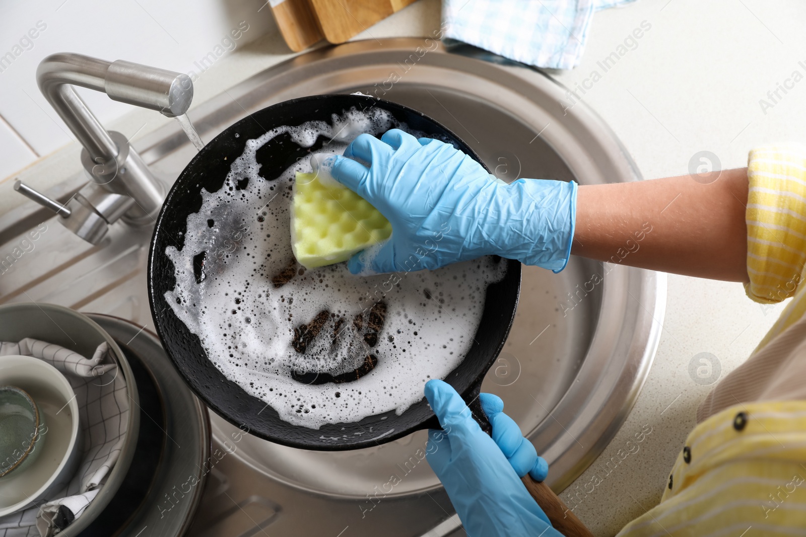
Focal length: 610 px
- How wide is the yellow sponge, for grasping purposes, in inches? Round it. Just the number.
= 3
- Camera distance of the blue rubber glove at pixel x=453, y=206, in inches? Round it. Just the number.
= 19
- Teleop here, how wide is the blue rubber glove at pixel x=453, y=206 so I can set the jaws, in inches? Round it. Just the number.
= 4
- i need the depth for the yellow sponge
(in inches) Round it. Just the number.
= 19
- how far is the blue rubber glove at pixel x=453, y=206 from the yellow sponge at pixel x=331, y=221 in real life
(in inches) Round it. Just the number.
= 4
